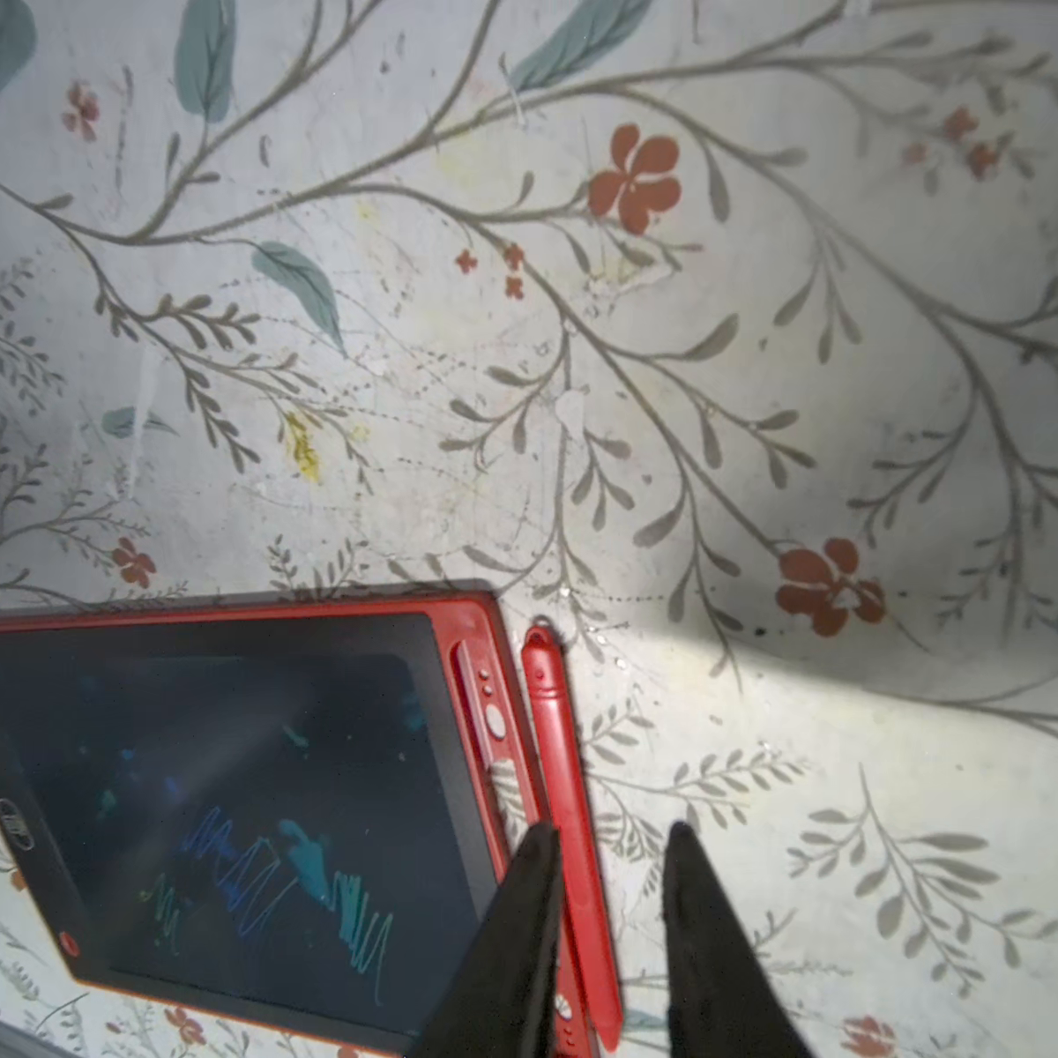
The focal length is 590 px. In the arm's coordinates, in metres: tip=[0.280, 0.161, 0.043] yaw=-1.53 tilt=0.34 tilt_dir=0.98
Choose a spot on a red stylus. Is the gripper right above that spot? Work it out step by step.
Red stylus: pixel (544, 659)
Where the gripper would land: (664, 726)
Offset right in the picture ≈ -0.026 m
Offset up in the picture ≈ 0.012 m
Picture right, in the arm's axes = (cos(yaw), sin(yaw)) = (cos(-1.53), sin(-1.53)) = (0.041, -0.999)
Picture up, in the arm's axes = (-sin(yaw), cos(yaw)) = (0.999, 0.041)
Move = offset right * picture right + offset up * picture up = -0.026 * (0.041, -0.999) + 0.012 * (0.999, 0.041) = (0.011, 0.026) m
Goal = tip + move = (0.280, 0.161) + (0.011, 0.026) = (0.291, 0.187) m
Distance to move = sqrt(0.011^2 + 0.026^2) = 0.028 m
Lined up (within 0.02 m)? 0.028 >= 0.02, so no
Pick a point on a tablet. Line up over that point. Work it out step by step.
Tablet: pixel (232, 769)
Where the gripper would land: (664, 726)
Offset right in the picture ≈ -0.123 m
Offset up in the picture ≈ -0.035 m
Picture right, in the arm's axes = (cos(yaw), sin(yaw)) = (cos(-1.53), sin(-1.53)) = (0.041, -0.999)
Picture up, in the arm's axes = (-sin(yaw), cos(yaw)) = (0.999, 0.041)
Move = offset right * picture right + offset up * picture up = -0.123 * (0.041, -0.999) + (-0.035) * (0.999, 0.041) = (-0.040, 0.121) m
Goal = tip + move = (0.280, 0.161) + (-0.040, 0.121) = (0.240, 0.282) m
Distance to move = sqrt((-0.040)^2 + 0.121^2) = 0.127 m
Lined up before moving (within 0.02 m)? 0.127 >= 0.02, so no
